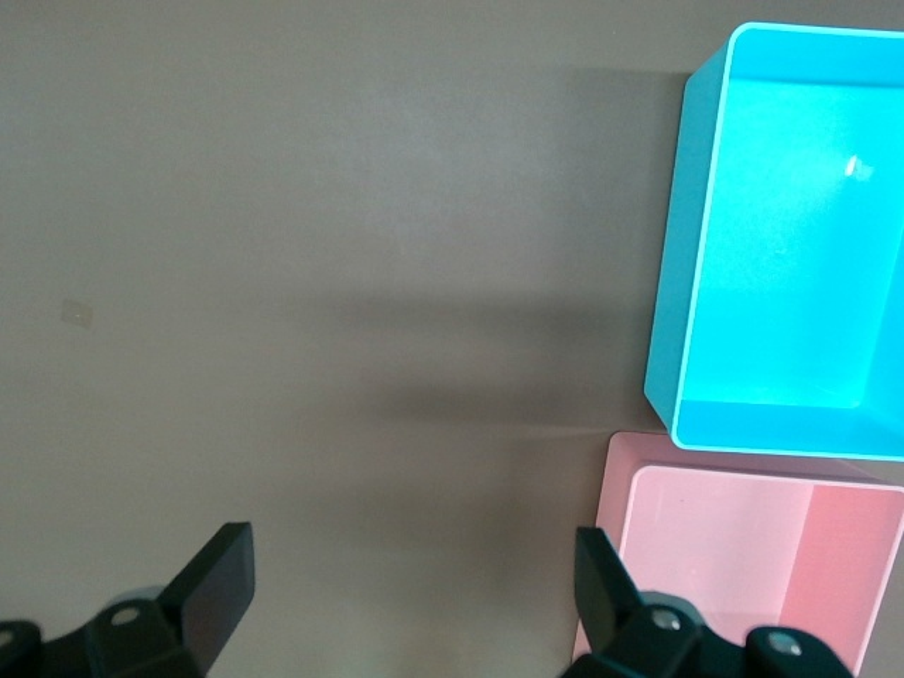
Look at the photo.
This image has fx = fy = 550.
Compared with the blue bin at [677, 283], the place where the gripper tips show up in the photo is lower.
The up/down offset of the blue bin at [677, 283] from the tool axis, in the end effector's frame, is 7.4 cm up.
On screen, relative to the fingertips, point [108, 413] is higher.
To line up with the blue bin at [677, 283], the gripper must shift right.
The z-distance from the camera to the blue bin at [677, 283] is 46.1 cm.
